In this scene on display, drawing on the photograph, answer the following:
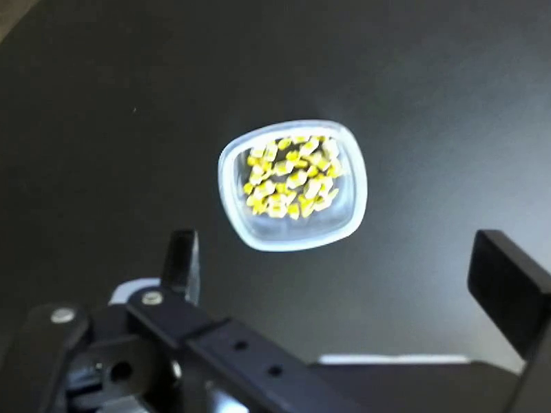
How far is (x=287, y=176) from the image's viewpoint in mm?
658

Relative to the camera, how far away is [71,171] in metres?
0.66

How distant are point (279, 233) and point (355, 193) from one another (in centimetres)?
14.1

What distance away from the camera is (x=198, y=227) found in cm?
70.8

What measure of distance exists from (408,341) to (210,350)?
783 millimetres

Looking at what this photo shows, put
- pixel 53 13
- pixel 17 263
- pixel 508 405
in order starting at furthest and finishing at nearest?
pixel 17 263 → pixel 53 13 → pixel 508 405

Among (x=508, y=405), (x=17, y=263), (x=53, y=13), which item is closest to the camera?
(x=508, y=405)

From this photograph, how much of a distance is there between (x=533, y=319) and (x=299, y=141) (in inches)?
20.36

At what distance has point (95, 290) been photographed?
0.76 m

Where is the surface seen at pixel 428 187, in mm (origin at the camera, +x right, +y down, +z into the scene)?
(201, -25, 685)

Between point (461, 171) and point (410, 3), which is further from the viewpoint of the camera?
point (461, 171)

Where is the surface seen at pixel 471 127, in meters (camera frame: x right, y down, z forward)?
(0.243, -0.098, 0.647)

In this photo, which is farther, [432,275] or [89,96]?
[432,275]

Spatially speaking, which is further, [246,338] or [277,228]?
[277,228]

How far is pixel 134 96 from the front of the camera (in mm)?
617

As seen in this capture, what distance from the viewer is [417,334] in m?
0.81

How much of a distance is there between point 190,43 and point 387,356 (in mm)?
570

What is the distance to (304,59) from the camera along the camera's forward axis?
60.2 cm

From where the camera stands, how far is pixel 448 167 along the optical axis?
673 mm

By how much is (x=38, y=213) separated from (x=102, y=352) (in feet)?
2.15

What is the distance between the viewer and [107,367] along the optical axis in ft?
0.36

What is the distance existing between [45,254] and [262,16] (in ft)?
1.51

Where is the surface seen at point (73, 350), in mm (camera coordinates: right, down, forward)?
(-39, 28, 96)
